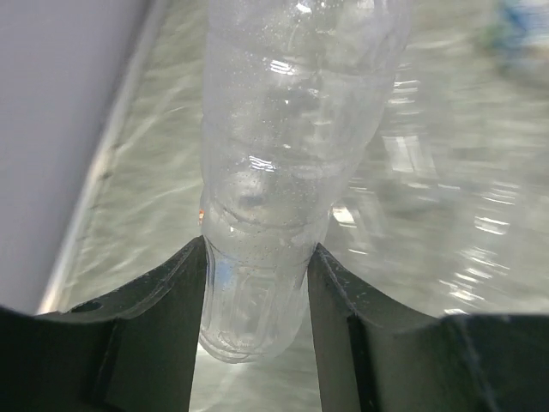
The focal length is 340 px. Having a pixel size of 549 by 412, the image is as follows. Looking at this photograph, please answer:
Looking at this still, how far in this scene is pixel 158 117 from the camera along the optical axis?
349mm

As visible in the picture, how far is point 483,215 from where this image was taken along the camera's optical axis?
325 millimetres

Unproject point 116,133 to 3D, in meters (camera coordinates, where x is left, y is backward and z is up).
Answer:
(0.165, -0.351, 0.079)

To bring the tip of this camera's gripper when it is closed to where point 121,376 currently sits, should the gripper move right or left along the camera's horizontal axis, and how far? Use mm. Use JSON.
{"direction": "left", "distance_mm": 23}

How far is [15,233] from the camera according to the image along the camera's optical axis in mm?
294

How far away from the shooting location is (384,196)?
330 mm

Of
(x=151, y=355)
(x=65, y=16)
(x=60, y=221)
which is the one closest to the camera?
(x=151, y=355)

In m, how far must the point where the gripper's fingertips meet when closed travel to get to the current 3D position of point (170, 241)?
0.207

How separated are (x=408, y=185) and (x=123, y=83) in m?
0.320

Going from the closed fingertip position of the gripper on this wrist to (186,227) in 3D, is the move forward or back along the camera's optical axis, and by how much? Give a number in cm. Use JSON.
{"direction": "forward", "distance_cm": 18.4}

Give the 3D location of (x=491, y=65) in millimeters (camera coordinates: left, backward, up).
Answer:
(-225, -344, 147)

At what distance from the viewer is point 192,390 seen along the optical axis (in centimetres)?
31.4

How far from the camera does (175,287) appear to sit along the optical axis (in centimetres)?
9.4

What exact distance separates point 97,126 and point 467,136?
0.382 metres

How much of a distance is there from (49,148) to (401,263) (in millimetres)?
344

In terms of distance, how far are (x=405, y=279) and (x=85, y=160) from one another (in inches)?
13.64

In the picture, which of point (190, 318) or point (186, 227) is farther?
point (186, 227)

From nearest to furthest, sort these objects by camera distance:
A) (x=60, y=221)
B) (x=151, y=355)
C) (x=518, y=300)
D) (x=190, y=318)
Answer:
(x=151, y=355) < (x=190, y=318) < (x=518, y=300) < (x=60, y=221)

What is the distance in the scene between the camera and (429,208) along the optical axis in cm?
32.7

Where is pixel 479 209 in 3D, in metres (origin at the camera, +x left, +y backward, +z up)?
(-0.202, -0.325, -0.002)

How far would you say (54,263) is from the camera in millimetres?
353

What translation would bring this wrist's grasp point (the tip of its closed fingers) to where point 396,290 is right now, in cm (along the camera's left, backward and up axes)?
(-12.3, -16.9, -6.1)

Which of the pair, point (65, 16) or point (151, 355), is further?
point (65, 16)

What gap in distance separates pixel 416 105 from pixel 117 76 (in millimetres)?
317

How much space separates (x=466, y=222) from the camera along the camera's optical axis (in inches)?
12.77

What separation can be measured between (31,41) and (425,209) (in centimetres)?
36.5
